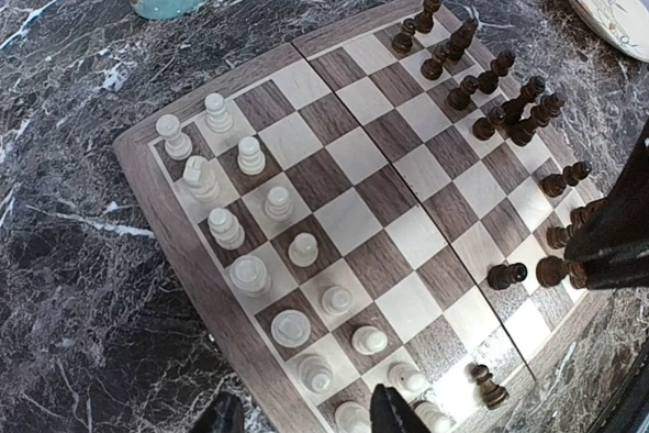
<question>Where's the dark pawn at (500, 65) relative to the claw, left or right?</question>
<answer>right</answer>
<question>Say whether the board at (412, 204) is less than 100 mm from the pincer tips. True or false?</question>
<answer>False.</answer>
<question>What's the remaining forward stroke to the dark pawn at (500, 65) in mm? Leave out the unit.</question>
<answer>182</answer>
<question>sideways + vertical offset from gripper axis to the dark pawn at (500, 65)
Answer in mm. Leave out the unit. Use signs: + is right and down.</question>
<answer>136, -86</answer>
